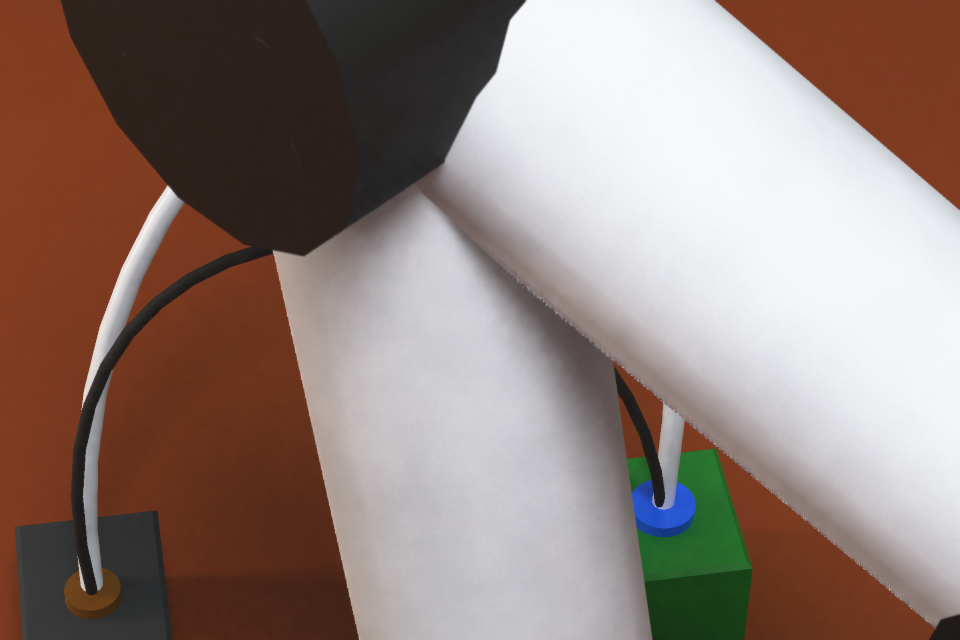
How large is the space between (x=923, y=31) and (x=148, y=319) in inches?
21.89

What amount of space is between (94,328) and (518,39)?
58.7 cm

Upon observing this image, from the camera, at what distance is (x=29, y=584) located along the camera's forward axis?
1.07 m

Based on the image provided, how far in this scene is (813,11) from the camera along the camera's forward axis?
4.540ft

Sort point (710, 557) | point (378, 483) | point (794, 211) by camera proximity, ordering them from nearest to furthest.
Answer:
point (794, 211), point (378, 483), point (710, 557)

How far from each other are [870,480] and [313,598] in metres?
0.46

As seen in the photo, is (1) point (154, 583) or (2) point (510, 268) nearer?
(2) point (510, 268)

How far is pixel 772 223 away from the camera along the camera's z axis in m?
0.68

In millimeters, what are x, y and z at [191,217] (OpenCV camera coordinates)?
(-127, -45, 1276)

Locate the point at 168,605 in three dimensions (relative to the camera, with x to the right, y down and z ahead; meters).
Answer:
(-0.115, 0.105, 1.070)

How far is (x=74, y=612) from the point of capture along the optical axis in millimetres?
1063

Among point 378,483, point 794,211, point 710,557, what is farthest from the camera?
point 710,557

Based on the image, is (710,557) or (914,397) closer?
(914,397)

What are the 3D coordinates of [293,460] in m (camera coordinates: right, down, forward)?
(-0.075, 0.057, 1.174)

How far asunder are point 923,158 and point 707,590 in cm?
31.2

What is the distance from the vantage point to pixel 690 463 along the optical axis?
110.7 centimetres

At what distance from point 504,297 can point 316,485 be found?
17.82 inches

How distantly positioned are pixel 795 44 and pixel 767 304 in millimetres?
701

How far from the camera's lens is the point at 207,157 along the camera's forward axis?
698mm

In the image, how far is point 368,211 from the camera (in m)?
0.67

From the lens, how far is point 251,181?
688mm

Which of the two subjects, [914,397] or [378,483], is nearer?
[914,397]

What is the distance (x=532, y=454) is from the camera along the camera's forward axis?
2.472 feet
